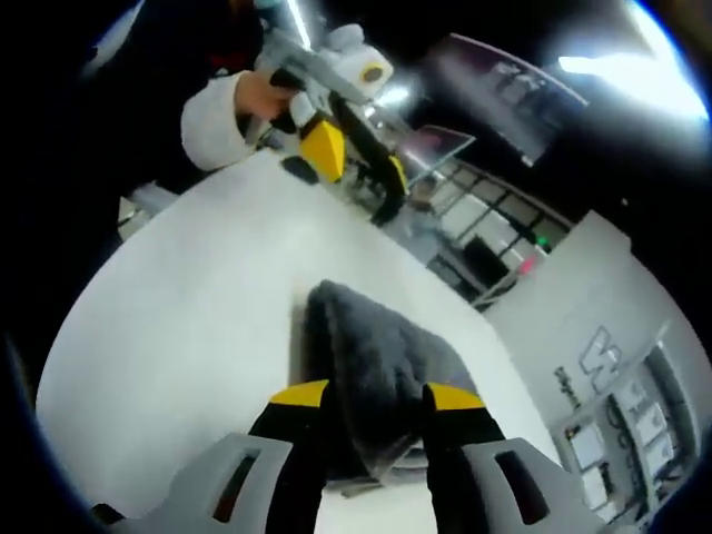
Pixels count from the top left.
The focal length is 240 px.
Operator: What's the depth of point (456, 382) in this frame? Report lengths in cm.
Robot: The depth is 22.7 centimetres.
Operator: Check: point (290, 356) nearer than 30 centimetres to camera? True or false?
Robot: True.
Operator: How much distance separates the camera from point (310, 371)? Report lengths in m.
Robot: About 0.176 metres.
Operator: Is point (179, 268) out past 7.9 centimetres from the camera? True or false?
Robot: True.
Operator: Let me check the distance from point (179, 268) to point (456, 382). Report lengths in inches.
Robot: Roughly 11.2 inches in a straight line.
